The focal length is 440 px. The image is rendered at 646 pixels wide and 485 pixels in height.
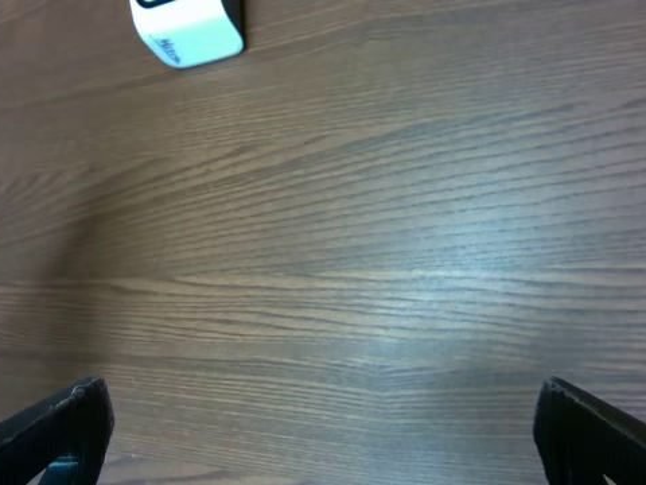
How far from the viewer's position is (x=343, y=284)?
0.354 meters

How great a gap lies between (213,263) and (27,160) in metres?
0.280

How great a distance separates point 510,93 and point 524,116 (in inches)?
0.85

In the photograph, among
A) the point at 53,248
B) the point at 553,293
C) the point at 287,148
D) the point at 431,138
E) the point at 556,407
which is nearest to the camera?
the point at 556,407

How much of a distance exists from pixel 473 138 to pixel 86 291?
0.390m

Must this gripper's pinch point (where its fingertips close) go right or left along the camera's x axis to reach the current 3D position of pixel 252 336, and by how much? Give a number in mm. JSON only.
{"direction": "left", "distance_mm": 60}

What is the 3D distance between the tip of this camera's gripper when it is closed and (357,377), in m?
0.257

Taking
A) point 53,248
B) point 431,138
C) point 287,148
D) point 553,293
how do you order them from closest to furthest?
1. point 553,293
2. point 431,138
3. point 287,148
4. point 53,248

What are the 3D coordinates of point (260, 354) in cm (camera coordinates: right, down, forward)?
(-5.3, 9.5, 36.8)

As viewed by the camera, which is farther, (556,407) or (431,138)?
(431,138)

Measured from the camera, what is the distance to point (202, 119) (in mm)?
423

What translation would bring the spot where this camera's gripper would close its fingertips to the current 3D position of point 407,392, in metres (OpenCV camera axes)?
(0.063, 0.078, 0.232)

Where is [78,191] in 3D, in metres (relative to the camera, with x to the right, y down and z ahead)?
(-0.260, -0.054, 0.461)

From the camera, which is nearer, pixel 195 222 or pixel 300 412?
pixel 300 412

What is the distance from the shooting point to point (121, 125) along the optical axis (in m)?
0.455

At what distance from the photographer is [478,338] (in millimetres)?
316

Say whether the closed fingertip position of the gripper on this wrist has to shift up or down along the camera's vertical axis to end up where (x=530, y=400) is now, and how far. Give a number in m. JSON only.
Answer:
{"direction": "down", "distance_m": 0.075}

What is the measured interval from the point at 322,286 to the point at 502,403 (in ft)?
0.517

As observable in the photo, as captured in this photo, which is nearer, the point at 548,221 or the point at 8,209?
the point at 548,221

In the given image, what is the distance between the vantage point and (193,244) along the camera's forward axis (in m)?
0.405

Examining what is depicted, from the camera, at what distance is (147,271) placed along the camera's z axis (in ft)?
1.367

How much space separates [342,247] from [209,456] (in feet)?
0.691

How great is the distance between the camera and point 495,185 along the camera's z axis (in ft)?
1.076

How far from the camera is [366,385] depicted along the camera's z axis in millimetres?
337

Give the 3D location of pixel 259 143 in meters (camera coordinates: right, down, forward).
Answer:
(-0.058, -0.090, 0.399)

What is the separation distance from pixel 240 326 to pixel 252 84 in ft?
0.736

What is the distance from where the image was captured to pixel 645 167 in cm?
29.8
